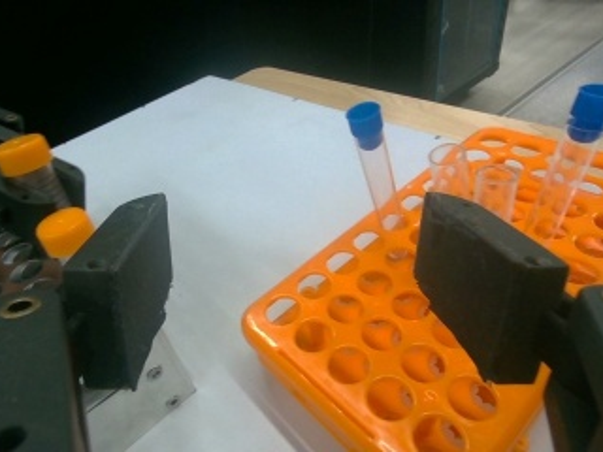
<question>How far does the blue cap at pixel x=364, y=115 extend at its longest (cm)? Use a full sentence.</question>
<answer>Measured end to end, the blue cap at pixel x=364, y=115 is approximately 2.2 cm.</answer>
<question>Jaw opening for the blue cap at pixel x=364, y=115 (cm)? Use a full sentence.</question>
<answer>The blue cap at pixel x=364, y=115 is approximately 1.5 cm in width.</answer>
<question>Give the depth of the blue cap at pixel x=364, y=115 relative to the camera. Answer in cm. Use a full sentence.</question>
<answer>The camera sees the blue cap at pixel x=364, y=115 at a depth of 19.2 cm.</answer>
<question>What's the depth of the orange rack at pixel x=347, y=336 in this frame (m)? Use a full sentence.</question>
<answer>Relative to the camera, the orange rack at pixel x=347, y=336 sits at a depth of 0.192 m.</answer>
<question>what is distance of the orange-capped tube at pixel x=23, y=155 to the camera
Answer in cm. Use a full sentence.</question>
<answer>The z-distance from the camera to the orange-capped tube at pixel x=23, y=155 is 17.1 cm.</answer>
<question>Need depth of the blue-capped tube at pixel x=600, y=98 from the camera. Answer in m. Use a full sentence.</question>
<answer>From the viewpoint of this photo, the blue-capped tube at pixel x=600, y=98 is 0.159 m away.</answer>
